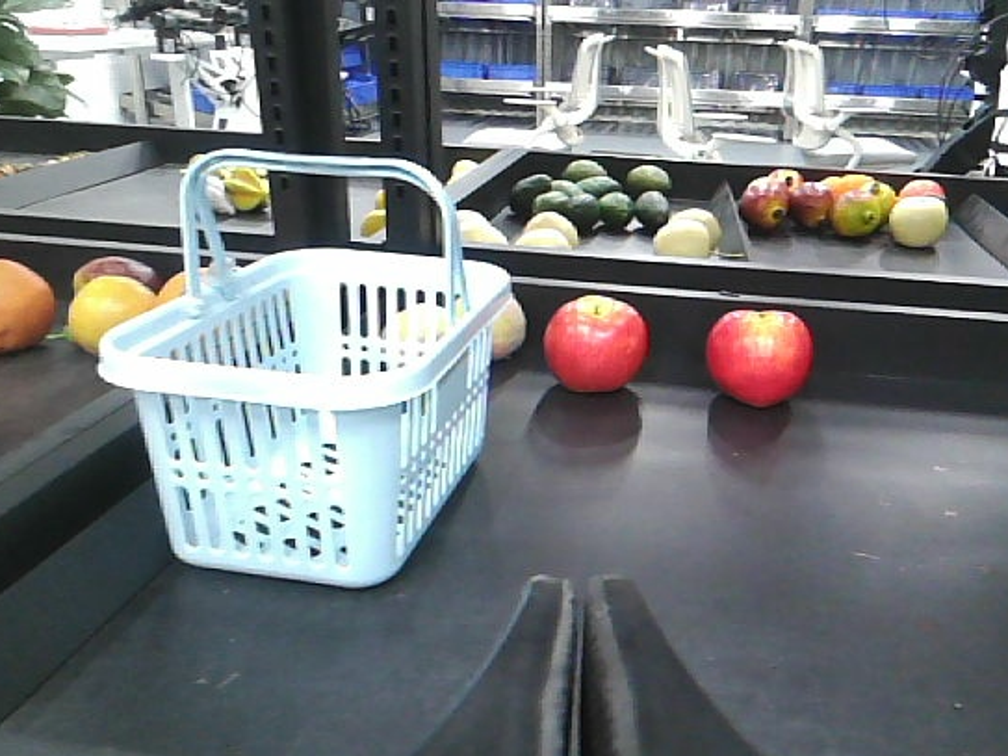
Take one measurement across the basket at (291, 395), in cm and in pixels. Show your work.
True size ≈ 26.1 cm
Endpoints: (259, 572), (334, 159)
Size in the image = sqrt((334 - 259)^2 + (572 - 159)^2) = 420 px
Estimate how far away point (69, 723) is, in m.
0.472
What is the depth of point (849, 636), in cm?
55.9
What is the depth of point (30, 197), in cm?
152.1
